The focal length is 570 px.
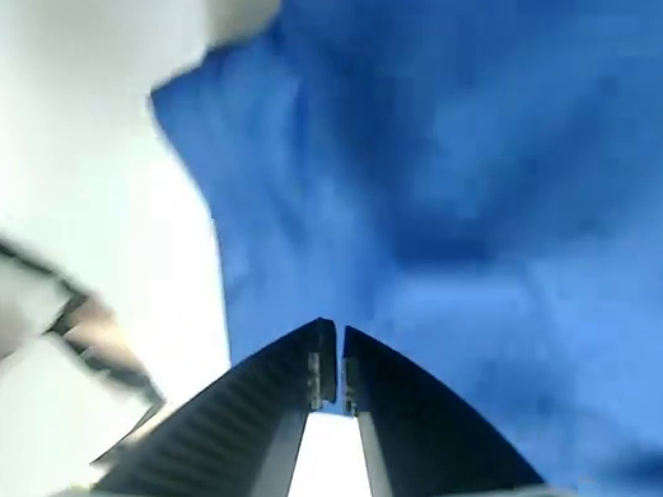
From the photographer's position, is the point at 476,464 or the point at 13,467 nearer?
the point at 476,464

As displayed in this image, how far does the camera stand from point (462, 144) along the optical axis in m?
0.117

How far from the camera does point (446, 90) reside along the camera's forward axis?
0.114 meters

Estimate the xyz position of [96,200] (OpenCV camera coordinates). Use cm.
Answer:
(-6.8, -1.4, 17.1)

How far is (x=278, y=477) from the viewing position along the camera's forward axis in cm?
10.1

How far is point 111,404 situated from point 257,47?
0.160 meters

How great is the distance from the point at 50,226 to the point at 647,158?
0.169m

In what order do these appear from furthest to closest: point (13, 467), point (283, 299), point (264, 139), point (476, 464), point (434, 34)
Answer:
1. point (13, 467)
2. point (283, 299)
3. point (264, 139)
4. point (434, 34)
5. point (476, 464)

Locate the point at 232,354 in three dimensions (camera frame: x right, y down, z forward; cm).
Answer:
(-3.2, 3.4, 18.5)

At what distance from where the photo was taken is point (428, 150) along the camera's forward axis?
0.395 feet

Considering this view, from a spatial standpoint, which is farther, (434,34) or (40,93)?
(40,93)

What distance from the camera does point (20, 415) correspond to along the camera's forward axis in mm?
203

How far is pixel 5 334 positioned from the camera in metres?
0.204

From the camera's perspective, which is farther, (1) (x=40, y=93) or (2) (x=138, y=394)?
(2) (x=138, y=394)

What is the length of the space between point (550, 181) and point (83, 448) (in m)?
0.196

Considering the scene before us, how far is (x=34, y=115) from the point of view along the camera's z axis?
16.1cm

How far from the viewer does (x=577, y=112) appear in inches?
4.25

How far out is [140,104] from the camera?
145 mm

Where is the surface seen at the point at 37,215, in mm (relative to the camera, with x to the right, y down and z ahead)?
(-91, -10, 186)

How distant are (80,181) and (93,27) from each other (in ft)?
0.157

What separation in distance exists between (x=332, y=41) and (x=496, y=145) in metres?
0.039

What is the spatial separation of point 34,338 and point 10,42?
10.2 cm

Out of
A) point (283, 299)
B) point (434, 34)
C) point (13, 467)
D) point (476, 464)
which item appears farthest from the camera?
point (13, 467)
